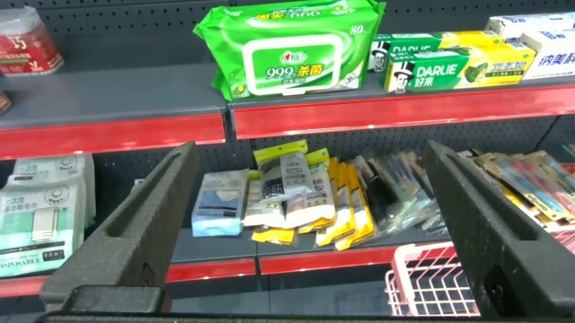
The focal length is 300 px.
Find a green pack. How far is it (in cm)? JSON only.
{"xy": [288, 48], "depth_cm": 32.6}
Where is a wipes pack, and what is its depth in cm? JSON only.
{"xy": [42, 201], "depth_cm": 64.2}
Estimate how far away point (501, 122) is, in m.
0.804
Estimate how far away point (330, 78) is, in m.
0.359
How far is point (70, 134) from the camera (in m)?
0.382
